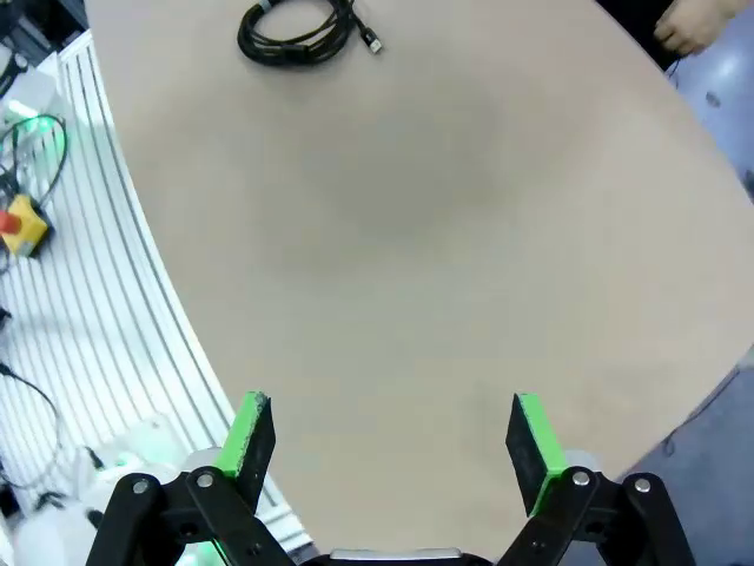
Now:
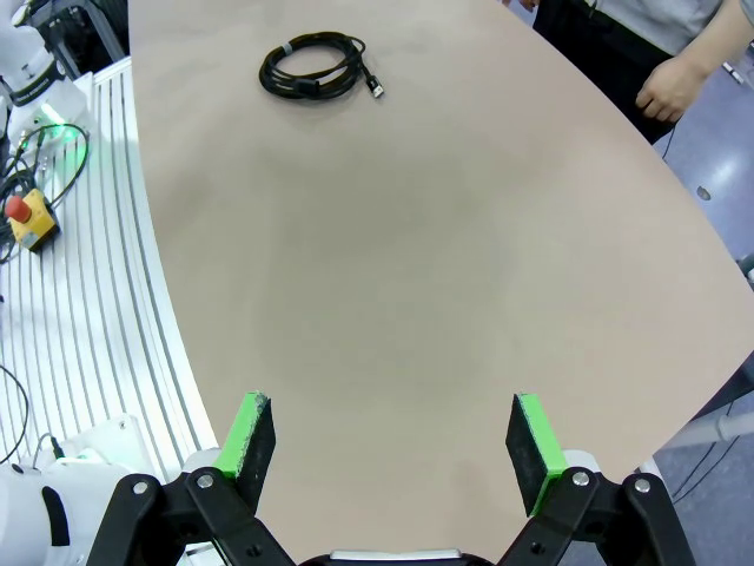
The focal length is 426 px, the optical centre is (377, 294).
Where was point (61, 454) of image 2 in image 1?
[100, 463]
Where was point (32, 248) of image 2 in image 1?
[29, 254]
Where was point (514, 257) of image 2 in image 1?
[538, 232]
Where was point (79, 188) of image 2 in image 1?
[65, 180]
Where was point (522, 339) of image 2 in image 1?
[550, 320]
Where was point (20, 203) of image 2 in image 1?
[8, 216]
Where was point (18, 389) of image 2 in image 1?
[43, 400]
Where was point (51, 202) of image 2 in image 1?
[39, 201]
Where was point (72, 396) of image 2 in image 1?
[100, 401]
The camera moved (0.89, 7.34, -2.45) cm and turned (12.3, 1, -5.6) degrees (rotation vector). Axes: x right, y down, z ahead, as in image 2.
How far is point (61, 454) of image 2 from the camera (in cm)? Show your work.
Match in image 1: (100, 463)
Lens distortion: too large to triangulate
Depth by eye ≈ 41.4 cm
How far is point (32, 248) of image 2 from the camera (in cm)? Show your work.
Match in image 1: (29, 254)
Lens distortion: too large to triangulate
Depth by eye ≈ 57.9 cm
